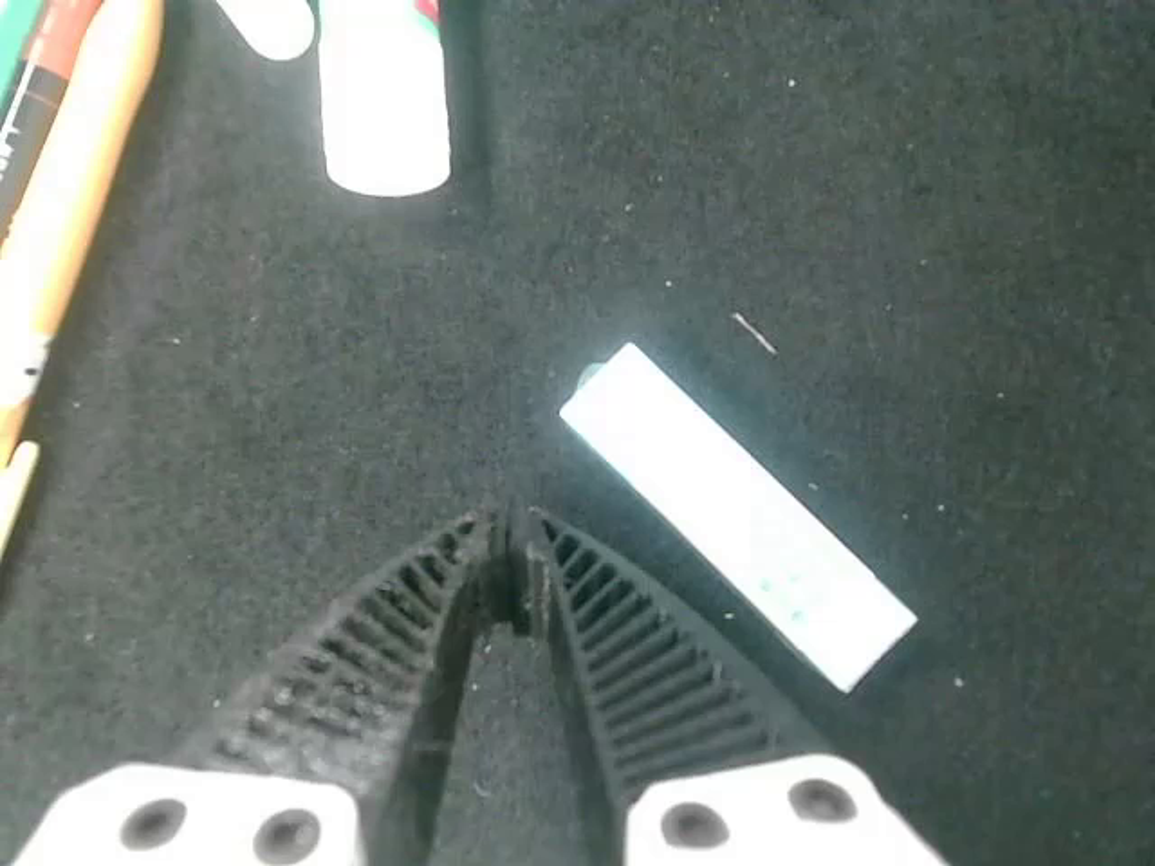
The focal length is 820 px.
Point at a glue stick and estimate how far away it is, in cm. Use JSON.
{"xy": [383, 94], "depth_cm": 13.3}
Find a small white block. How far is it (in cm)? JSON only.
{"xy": [731, 515], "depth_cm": 12.4}
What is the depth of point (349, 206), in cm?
14.6
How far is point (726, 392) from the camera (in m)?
0.14
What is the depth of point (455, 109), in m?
0.15
